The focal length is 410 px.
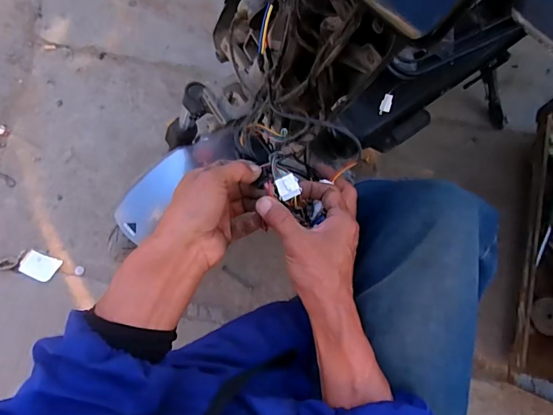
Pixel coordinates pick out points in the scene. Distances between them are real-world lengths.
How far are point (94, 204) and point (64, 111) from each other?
279 mm

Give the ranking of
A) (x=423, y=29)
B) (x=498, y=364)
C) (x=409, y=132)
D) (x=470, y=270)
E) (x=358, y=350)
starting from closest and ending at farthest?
(x=423, y=29) < (x=358, y=350) < (x=470, y=270) < (x=409, y=132) < (x=498, y=364)

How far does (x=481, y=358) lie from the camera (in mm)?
964

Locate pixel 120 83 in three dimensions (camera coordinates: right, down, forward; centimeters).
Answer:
(-43.5, -34.7, 115.5)

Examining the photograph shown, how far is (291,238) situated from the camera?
0.398 metres

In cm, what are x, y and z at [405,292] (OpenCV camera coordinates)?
(12.4, 8.1, 39.8)

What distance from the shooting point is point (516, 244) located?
0.956m

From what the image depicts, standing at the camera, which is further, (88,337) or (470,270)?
(470,270)

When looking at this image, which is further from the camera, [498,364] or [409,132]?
[498,364]

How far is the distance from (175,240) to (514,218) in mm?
881

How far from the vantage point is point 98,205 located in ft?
3.562

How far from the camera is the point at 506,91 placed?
1.089 meters

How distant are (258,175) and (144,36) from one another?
3.102ft

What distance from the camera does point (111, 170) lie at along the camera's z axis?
1.104m

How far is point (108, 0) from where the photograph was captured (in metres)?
1.195

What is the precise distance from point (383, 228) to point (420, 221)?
0.040 metres

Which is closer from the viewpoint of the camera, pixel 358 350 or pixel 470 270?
pixel 358 350

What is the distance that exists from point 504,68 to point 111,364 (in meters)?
1.161

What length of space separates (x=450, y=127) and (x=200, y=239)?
2.945ft

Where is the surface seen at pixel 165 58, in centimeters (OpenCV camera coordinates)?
(-31.1, -41.8, 116.0)

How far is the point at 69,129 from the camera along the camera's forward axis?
3.722 feet

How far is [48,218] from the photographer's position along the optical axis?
107.8 centimetres

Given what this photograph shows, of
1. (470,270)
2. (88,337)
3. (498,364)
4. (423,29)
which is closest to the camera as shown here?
(423,29)
